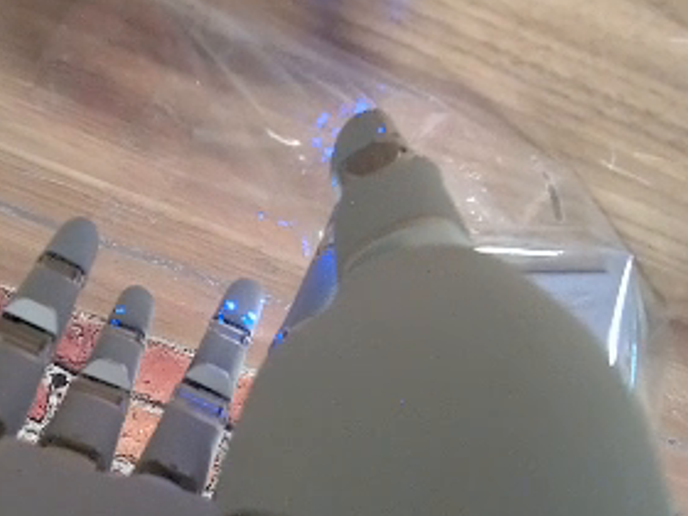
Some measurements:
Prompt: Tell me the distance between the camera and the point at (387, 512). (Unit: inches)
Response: Its depth is about 1.9 in.

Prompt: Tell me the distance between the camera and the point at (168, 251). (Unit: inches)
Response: Its depth is about 12.4 in.

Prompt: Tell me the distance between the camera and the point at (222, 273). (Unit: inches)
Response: Its depth is about 13.0 in.

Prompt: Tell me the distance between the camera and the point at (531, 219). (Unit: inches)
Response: Its depth is about 8.1 in.

